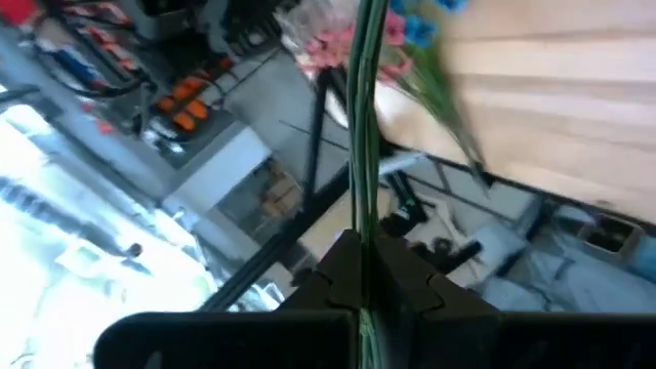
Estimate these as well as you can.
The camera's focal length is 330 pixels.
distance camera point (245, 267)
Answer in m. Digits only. 0.656
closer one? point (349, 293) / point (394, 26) point (349, 293)
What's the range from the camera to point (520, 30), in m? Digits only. 0.310
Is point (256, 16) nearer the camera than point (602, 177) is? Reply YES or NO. YES
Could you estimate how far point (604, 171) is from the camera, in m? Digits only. 0.355
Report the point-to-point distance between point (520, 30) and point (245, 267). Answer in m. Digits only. 0.575
